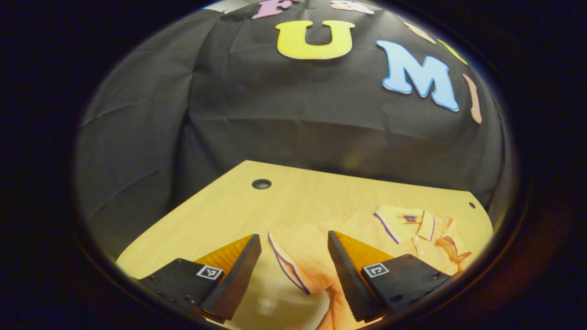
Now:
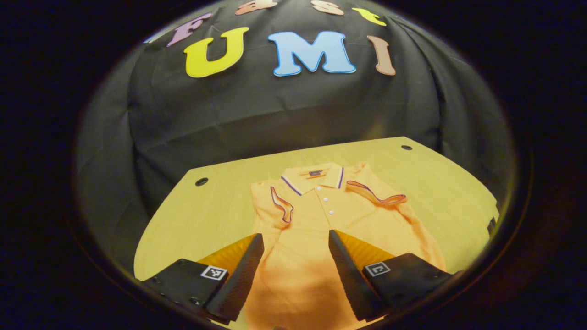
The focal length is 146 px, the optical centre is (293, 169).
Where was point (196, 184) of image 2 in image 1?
[253, 184]
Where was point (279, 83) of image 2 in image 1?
[385, 96]
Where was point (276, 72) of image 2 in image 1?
[385, 83]
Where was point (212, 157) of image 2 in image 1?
[278, 156]
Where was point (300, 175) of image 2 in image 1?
[397, 217]
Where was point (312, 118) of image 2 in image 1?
[408, 148]
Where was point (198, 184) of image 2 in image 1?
[256, 186]
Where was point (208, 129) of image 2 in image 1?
[287, 121]
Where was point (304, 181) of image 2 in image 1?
[401, 226]
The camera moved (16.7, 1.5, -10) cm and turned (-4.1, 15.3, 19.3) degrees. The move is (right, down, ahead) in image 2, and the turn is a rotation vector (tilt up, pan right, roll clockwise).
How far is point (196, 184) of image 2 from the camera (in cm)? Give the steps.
Same point in image 1: (253, 184)
Lens distortion: too large to triangulate
Depth ~ 46.0 cm
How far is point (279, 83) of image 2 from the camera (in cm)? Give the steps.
Same point in image 1: (385, 96)
Lens distortion: too large to triangulate
Depth ~ 51.4 cm
